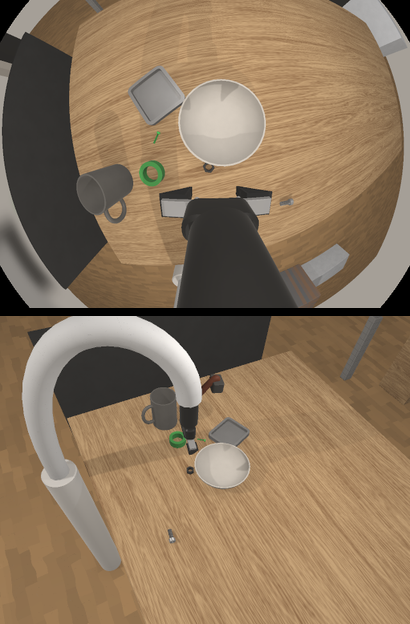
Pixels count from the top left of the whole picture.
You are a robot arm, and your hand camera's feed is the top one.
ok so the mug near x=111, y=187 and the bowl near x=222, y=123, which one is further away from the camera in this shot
the bowl
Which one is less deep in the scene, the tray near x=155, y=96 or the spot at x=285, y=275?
the tray near x=155, y=96
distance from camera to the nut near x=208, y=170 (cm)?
27.5 centimetres
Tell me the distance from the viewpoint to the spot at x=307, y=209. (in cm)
29.2 centimetres
